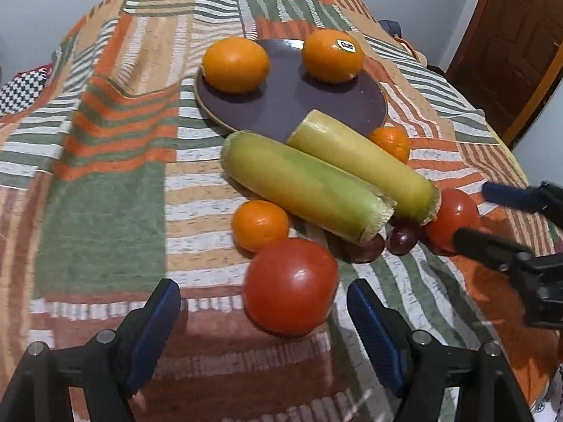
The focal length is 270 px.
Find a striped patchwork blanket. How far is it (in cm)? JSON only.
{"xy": [95, 193], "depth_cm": 17.4}
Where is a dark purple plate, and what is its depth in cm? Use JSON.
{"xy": [272, 111], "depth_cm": 23.8}
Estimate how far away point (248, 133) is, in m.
0.173
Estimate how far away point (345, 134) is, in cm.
16.6
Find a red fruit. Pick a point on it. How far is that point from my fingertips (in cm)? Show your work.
Where the fingertips would meet: pixel (264, 282), depth ≈ 13.1 cm
Red fruit: pixel (291, 280), depth ≈ 11.6 cm
Forward = object depth - fingertip depth = 11.6 - 13.1 = -1.5 cm
Right of the fingertips ≈ 1.2 cm
Down from the fingertips ≈ -0.5 cm
Total distance = √(forward² + right² + down²) = √((-1.5)² + 1.2² + (-0.5)²) = 2.0 cm
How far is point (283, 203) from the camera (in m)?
0.161
